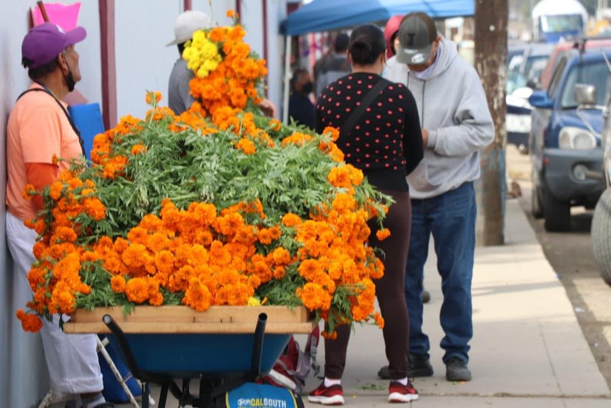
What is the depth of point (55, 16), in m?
12.430
